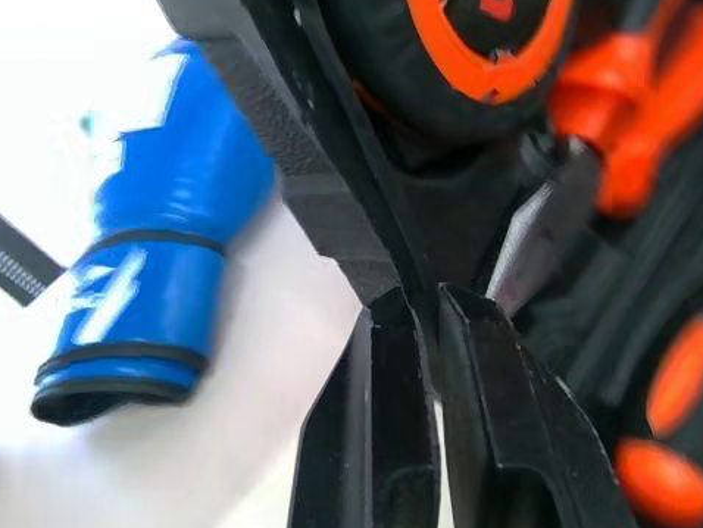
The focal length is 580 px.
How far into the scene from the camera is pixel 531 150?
0.118 m

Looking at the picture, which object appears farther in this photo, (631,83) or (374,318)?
(631,83)

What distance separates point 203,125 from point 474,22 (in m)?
0.179

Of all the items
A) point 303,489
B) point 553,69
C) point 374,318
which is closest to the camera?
point 303,489

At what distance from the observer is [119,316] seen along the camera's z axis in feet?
0.683

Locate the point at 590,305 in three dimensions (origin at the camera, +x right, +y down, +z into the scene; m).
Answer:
(0.053, 0.009, 0.126)

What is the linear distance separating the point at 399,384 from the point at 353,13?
0.153ft

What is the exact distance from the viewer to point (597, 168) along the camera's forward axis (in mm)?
128

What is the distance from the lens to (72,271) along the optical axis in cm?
23.8

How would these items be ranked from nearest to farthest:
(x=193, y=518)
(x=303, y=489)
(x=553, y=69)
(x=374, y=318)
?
1. (x=303, y=489)
2. (x=374, y=318)
3. (x=553, y=69)
4. (x=193, y=518)

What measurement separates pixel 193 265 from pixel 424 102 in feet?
0.510

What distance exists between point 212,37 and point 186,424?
16.9cm

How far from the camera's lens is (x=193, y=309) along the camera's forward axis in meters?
0.215

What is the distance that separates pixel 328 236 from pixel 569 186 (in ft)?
0.192

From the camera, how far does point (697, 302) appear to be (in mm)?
122

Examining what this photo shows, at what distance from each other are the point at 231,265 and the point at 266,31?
200 mm

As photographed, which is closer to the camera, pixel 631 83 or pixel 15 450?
pixel 631 83

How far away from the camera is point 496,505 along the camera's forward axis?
0.198 feet

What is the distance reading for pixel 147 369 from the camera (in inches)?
7.86

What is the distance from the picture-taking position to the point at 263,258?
0.838ft

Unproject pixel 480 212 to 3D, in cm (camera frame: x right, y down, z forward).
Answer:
(2.4, -0.9, 10.6)

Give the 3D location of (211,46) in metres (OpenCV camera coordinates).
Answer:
(-0.018, -0.028, 0.075)

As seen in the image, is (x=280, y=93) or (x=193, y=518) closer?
(x=280, y=93)
